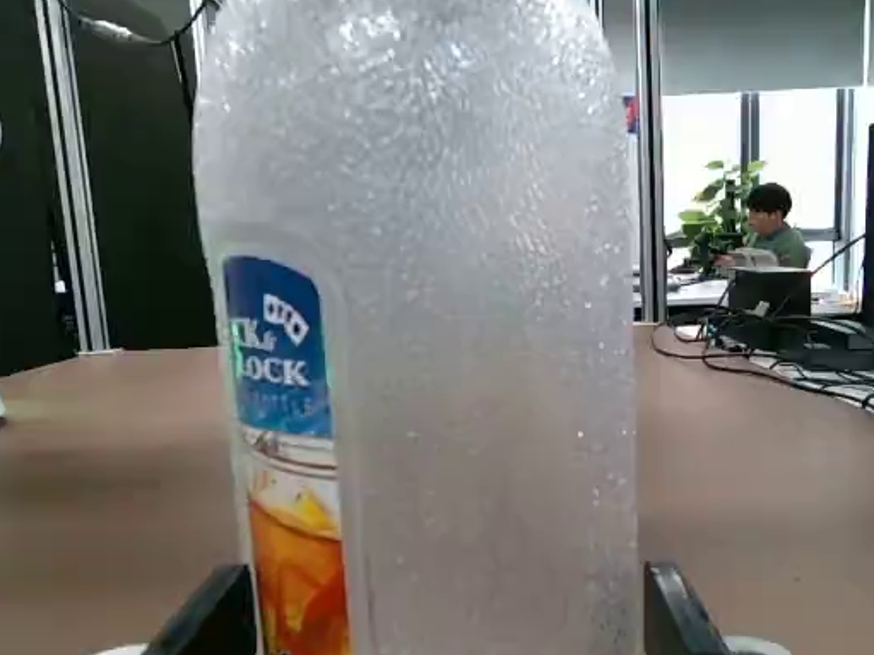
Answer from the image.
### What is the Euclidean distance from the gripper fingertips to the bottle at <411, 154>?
9.8cm in a straight line.

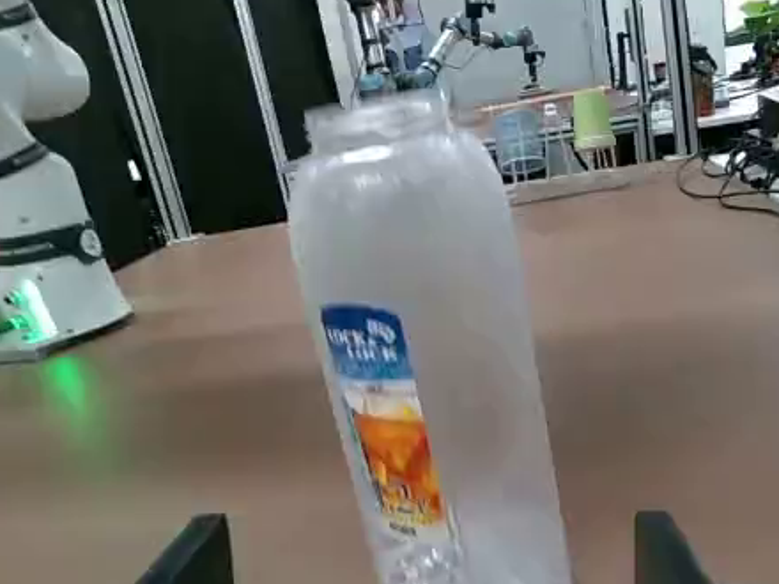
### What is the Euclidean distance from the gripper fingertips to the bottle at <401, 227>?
12.1cm in a straight line.

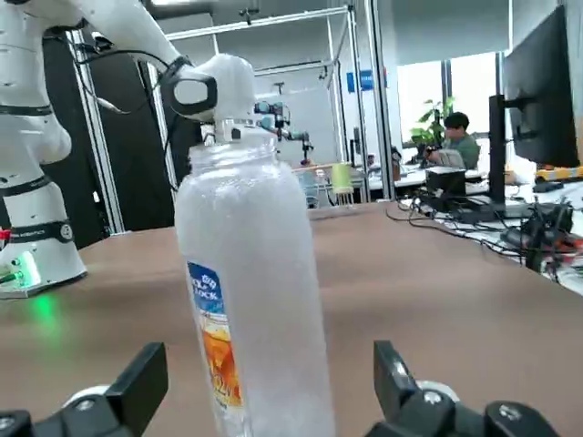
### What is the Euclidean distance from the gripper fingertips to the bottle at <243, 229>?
7.1cm in a straight line.

